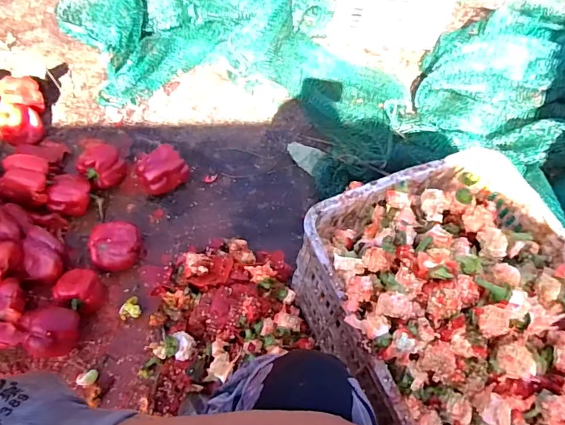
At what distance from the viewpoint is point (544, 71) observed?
944 millimetres

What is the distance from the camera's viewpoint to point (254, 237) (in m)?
0.849

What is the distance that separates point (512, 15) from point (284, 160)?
0.587 metres

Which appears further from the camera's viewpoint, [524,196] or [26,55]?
[26,55]

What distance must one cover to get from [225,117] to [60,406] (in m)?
0.785

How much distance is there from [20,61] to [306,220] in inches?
28.01

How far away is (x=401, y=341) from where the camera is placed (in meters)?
0.471

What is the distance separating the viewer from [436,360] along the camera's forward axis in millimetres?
488

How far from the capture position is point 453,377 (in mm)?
484

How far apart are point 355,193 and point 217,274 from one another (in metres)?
0.275

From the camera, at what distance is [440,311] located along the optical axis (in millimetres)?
507

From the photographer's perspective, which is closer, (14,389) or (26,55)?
(14,389)

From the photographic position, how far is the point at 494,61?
98.0 centimetres

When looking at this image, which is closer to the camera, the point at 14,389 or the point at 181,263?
the point at 14,389

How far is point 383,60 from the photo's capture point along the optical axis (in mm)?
1115

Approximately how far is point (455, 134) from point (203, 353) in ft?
2.190

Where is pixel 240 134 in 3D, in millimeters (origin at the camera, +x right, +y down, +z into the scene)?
(-92, -165, 963)

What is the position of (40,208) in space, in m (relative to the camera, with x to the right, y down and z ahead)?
(-0.394, -0.005, 0.718)

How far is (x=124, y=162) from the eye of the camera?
83.7 cm

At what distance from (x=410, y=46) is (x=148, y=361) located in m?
0.930

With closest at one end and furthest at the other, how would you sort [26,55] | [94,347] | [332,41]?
1. [94,347]
2. [26,55]
3. [332,41]

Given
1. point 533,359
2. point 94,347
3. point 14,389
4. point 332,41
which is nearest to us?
point 14,389

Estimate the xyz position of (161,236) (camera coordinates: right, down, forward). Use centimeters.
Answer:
(-22.3, 4.6, 80.7)
